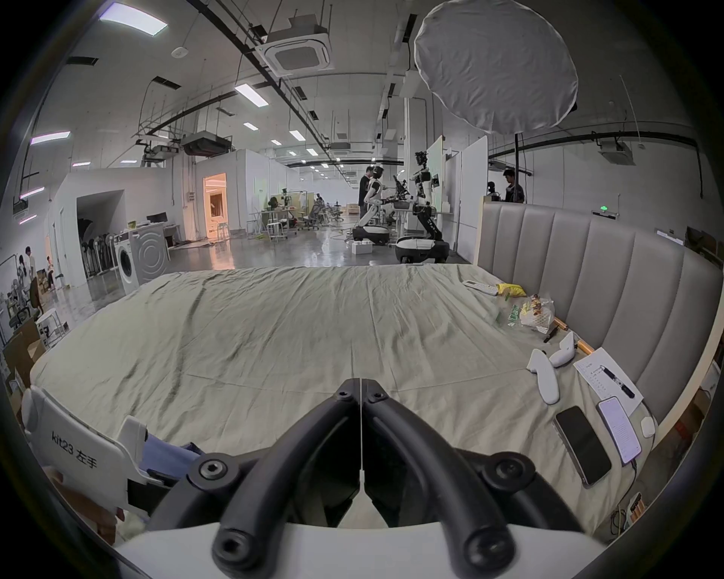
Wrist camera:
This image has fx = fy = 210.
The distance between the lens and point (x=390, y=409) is 7.7 centimetres.
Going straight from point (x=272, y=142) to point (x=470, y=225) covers 734.2 centimetres.
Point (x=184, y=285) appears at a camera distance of 80.7 centimetres.
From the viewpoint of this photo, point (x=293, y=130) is 573.5 centimetres away.
